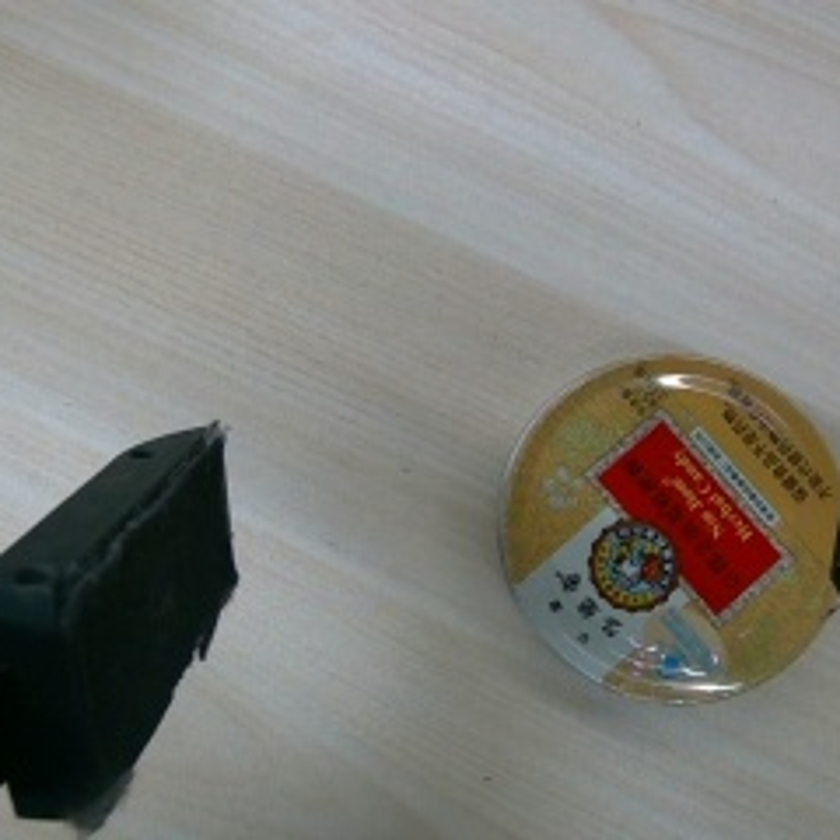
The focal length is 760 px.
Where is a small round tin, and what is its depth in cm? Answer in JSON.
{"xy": [673, 481], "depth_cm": 15.3}
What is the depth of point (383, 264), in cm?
18.1
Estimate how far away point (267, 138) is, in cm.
18.3
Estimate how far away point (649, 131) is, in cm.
18.3
